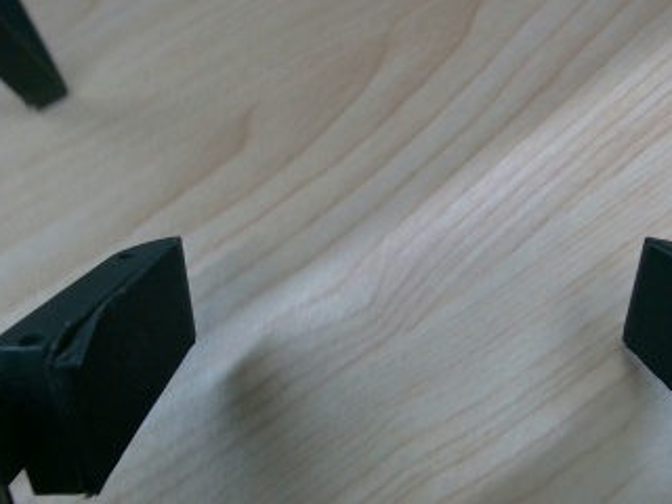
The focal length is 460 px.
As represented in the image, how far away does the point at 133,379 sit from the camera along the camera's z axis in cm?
7.7

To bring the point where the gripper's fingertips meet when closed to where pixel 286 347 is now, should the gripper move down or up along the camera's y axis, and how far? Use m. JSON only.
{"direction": "down", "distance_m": 0.026}

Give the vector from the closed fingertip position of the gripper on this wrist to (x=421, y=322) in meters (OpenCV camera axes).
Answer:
(0.006, 0.018, 0.020)

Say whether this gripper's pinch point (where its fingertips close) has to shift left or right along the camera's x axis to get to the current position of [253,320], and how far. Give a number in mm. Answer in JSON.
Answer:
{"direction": "left", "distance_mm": 43}

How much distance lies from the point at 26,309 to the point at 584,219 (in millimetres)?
180

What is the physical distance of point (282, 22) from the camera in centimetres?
20.3

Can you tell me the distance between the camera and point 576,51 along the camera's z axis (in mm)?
166

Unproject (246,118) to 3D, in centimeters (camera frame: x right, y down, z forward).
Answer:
(-3.4, -5.1, 17.6)

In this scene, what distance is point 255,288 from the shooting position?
0.472 ft

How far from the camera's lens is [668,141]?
5.61 inches

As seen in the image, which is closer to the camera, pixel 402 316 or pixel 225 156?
pixel 402 316

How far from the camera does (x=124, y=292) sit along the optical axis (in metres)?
0.075

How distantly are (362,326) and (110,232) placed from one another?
0.095m

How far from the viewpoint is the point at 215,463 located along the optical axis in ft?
0.403

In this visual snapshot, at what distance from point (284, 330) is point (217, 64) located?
0.401ft

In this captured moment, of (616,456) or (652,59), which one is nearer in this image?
(616,456)

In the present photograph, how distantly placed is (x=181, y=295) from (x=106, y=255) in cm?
8.0

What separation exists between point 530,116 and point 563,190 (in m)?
0.032

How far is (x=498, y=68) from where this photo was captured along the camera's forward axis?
168 millimetres

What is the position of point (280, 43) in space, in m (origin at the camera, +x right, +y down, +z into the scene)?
(-0.023, -0.089, 0.195)

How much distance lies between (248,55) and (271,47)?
0.034ft

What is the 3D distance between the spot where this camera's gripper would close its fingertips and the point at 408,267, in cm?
2.8

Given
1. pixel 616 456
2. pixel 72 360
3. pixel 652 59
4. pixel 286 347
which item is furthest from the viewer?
pixel 652 59

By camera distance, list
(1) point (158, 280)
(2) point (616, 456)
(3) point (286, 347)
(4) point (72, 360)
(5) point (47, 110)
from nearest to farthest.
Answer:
(4) point (72, 360) → (1) point (158, 280) → (2) point (616, 456) → (3) point (286, 347) → (5) point (47, 110)

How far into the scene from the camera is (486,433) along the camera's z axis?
11.4 cm

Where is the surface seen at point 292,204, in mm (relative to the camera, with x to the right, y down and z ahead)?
(-14, -16, 155)

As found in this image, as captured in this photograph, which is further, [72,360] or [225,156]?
[225,156]
